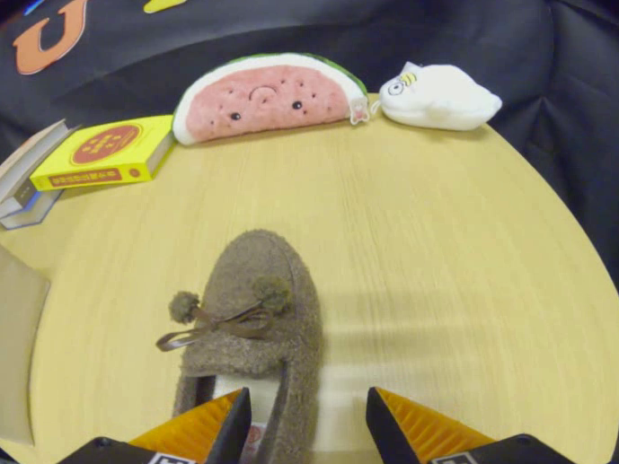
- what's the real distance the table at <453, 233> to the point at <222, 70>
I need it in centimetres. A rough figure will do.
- 41 cm
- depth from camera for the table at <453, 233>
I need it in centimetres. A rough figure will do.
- 27 cm
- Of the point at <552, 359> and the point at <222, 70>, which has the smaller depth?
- the point at <552, 359>
